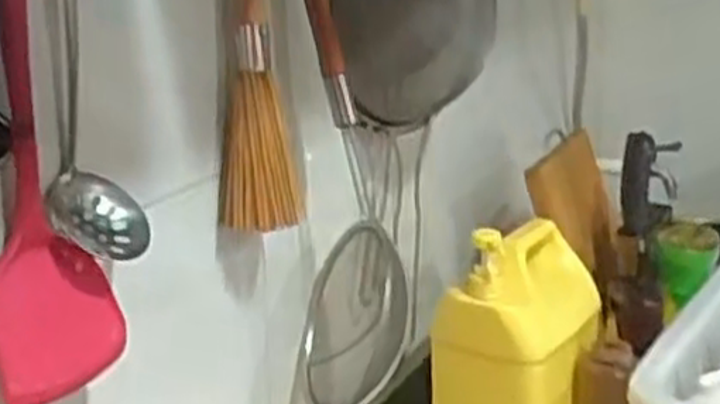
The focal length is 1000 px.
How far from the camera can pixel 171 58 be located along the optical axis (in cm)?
73.7

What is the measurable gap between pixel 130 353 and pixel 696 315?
0.663 meters

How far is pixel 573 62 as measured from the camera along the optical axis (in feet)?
5.236

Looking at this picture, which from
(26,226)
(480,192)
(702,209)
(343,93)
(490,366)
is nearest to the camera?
(26,226)

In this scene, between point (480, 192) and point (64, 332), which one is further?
point (480, 192)

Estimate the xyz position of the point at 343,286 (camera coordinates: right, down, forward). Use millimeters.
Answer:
(-18, 87, 1057)

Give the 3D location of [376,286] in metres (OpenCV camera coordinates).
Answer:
(0.016, 0.084, 1.016)

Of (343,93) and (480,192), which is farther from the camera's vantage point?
(480,192)

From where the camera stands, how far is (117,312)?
0.647m

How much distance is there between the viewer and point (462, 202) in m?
1.402

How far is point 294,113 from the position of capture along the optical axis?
0.914m

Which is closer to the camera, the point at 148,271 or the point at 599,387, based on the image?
the point at 148,271

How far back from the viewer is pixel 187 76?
2.478 feet

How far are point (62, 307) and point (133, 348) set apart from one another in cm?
6.3

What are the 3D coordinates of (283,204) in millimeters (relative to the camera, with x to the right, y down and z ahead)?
(-65, 2, 849)

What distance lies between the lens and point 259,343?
874 mm

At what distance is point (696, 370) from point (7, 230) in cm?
67.8

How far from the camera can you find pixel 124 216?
0.653 metres

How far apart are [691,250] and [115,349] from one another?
2.425 feet

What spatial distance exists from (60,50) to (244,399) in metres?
0.372

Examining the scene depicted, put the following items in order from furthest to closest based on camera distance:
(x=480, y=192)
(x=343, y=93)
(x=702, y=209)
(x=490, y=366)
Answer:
1. (x=702, y=209)
2. (x=480, y=192)
3. (x=490, y=366)
4. (x=343, y=93)

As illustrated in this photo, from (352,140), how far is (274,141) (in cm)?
16.9

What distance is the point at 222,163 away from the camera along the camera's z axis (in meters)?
0.805
